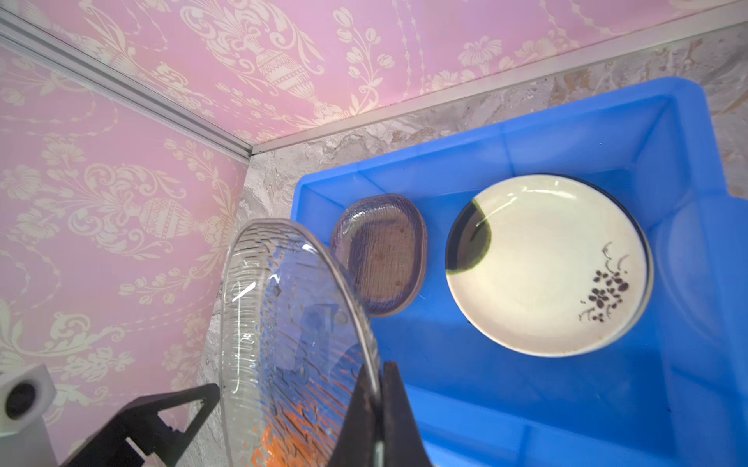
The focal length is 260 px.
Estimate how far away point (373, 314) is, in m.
0.306
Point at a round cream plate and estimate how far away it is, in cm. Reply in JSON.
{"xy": [546, 265], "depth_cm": 24.3}
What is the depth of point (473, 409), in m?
0.256
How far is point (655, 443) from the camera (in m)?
0.191
